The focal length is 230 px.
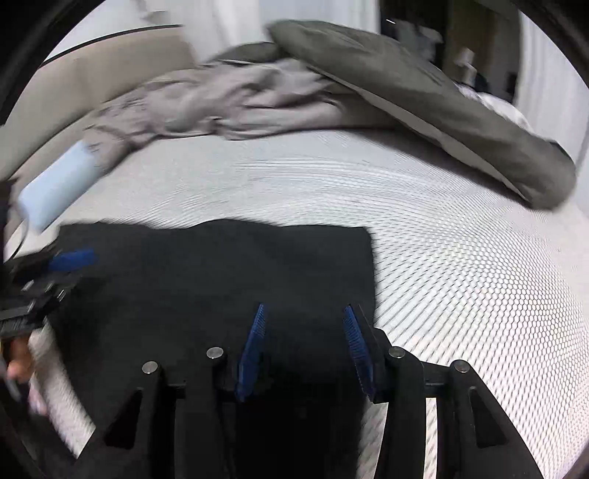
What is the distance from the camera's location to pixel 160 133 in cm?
62.8

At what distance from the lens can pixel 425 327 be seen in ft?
0.570

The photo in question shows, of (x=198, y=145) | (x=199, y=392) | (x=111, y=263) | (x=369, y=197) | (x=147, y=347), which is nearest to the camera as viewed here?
(x=199, y=392)

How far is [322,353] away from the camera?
0.142 metres

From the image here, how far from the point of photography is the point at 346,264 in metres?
0.211

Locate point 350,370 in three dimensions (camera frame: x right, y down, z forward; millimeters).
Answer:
(33, 79, 133)

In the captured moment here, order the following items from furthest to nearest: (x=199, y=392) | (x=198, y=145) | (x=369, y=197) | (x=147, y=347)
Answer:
(x=198, y=145) → (x=369, y=197) → (x=147, y=347) → (x=199, y=392)

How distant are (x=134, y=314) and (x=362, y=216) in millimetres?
281

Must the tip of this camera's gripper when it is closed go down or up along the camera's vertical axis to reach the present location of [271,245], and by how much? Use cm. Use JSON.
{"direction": "up", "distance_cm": 4.2}

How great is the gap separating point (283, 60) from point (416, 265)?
0.636 metres

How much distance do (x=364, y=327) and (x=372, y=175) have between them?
327 millimetres

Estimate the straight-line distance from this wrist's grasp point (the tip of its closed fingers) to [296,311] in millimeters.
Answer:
39

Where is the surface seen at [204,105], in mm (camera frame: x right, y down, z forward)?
(-294, -450, 542)

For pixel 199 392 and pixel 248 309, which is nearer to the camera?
pixel 199 392

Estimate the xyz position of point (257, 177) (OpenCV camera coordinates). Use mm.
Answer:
(-71, -123, 360)

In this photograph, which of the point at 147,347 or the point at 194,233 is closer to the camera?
the point at 147,347

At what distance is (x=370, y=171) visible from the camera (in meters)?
0.374

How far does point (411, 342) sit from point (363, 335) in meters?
0.110

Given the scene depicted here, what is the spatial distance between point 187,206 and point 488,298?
43.1 centimetres

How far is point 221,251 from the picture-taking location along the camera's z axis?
0.209m

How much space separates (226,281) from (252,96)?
576 mm

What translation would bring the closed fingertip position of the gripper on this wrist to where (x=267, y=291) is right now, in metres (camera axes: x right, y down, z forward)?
(-0.028, -0.004, 0.053)

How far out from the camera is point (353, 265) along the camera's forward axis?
0.694 feet

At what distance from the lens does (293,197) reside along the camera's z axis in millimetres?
311

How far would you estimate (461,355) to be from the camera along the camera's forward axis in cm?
14.9

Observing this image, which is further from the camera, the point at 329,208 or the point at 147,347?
the point at 329,208

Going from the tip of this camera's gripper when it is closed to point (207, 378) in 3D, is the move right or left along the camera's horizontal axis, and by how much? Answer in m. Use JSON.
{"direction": "left", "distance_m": 0.032}
